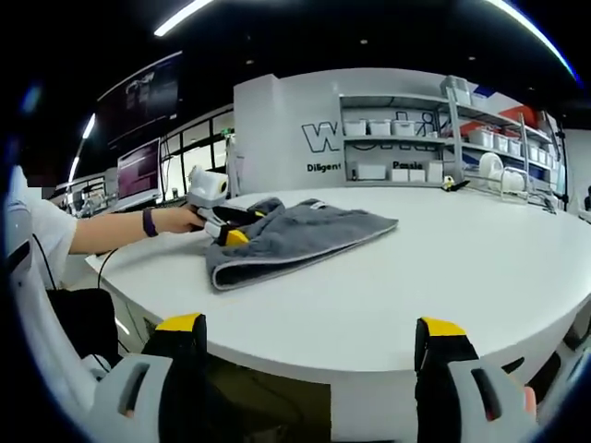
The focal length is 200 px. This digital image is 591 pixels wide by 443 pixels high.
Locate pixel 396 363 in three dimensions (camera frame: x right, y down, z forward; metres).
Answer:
(0.061, 0.090, 0.100)

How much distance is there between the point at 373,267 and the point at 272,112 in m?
3.012

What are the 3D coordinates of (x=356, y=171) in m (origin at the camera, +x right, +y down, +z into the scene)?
(0.667, -0.788, 2.435)

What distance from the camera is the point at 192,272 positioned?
0.254 metres

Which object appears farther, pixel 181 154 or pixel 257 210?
pixel 181 154

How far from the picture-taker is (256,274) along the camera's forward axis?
23.4 centimetres

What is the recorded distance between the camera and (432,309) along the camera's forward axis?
141mm

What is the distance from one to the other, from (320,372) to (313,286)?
0.106 m

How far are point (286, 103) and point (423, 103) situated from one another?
2.045 meters

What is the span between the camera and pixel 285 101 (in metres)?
2.577

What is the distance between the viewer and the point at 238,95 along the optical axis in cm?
249.4

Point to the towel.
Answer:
[314, 230]

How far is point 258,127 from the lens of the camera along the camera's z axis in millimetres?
2649

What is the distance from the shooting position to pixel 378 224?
0.349m

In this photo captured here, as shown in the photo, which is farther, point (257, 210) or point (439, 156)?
point (439, 156)

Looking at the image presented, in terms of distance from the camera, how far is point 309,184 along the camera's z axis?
9.653 feet

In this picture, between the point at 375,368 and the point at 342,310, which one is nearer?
the point at 375,368

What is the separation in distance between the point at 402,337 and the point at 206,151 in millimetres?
4614
